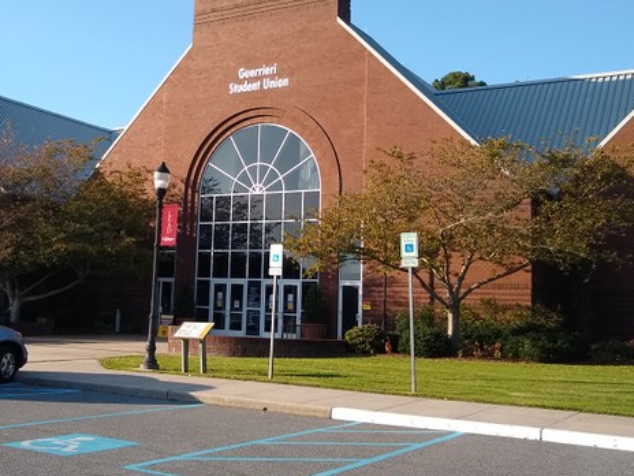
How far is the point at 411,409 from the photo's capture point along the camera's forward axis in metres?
13.6

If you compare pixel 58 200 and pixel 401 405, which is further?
pixel 58 200

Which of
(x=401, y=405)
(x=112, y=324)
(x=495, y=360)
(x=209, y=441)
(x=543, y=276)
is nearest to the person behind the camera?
(x=209, y=441)

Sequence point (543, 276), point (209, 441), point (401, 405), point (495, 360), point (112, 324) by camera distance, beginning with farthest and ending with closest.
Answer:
1. point (112, 324)
2. point (543, 276)
3. point (495, 360)
4. point (401, 405)
5. point (209, 441)

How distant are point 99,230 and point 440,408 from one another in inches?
872

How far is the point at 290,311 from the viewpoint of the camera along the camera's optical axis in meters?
33.9

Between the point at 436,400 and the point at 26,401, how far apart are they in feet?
21.8

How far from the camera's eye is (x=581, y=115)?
35.9 m

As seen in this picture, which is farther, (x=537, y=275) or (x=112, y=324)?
(x=112, y=324)

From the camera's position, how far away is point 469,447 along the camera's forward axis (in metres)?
10.8

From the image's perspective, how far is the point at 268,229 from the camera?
1365 inches

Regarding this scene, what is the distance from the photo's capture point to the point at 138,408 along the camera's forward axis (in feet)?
43.0

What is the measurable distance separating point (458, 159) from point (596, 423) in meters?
14.8

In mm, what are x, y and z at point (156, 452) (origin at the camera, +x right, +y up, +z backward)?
(-1699, -2258, -9305)

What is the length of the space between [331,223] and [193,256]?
10913mm

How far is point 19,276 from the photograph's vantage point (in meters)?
36.9

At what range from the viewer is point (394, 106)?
107 ft

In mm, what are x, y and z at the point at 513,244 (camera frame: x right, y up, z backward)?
(5442, -148, -25332)

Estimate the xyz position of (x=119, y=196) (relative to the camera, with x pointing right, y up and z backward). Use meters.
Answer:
(-7.97, 1.67, -34.95)

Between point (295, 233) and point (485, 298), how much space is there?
7814mm

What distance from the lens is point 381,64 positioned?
32.9 meters

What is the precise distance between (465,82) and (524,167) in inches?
1919

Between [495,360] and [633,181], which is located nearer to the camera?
[495,360]
